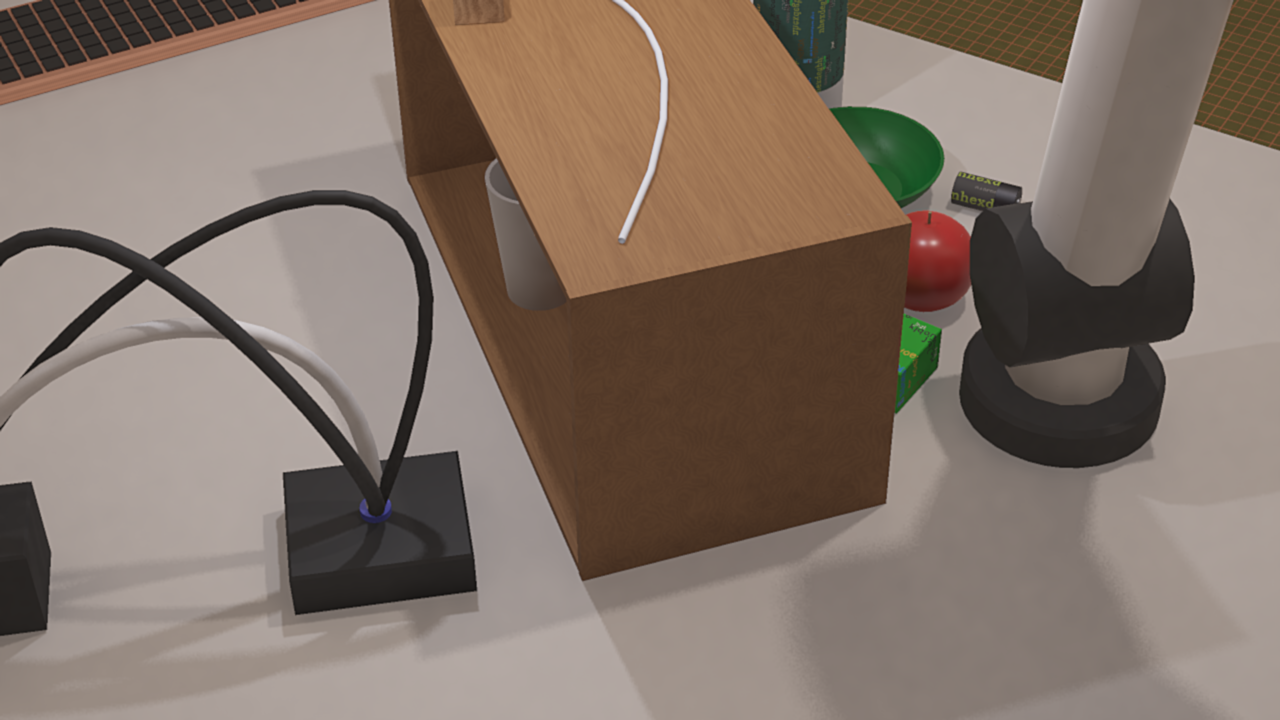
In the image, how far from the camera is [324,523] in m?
1.357

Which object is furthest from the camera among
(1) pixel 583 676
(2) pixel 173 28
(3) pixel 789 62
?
(2) pixel 173 28

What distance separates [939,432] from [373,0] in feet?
2.371

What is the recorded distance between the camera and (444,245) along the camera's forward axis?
5.312 ft

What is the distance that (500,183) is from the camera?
153.3cm

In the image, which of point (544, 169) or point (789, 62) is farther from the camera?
point (789, 62)

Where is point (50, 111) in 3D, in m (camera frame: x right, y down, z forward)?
(-0.493, -0.208, 1.774)

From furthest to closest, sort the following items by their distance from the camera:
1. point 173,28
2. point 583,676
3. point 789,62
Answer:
point 173,28
point 789,62
point 583,676

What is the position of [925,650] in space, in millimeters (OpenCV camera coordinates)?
(177, 180, 1317)

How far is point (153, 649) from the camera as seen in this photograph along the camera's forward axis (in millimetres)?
1325

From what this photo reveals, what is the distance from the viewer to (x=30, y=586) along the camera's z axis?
1308 millimetres

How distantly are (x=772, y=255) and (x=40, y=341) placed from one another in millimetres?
603

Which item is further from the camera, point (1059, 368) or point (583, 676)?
point (1059, 368)

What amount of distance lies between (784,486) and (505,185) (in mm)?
328

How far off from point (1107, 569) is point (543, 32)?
0.512m

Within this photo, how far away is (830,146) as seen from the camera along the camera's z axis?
1.320 meters

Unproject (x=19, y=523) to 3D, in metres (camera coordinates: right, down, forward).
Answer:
(-0.384, 0.101, 1.312)

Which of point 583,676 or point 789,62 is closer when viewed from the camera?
point 583,676

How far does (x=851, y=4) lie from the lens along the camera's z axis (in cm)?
332.2

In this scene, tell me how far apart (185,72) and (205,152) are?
12.3 centimetres

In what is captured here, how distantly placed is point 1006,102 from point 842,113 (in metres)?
0.159

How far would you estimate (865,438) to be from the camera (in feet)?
4.484

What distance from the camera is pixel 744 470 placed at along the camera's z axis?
1348mm
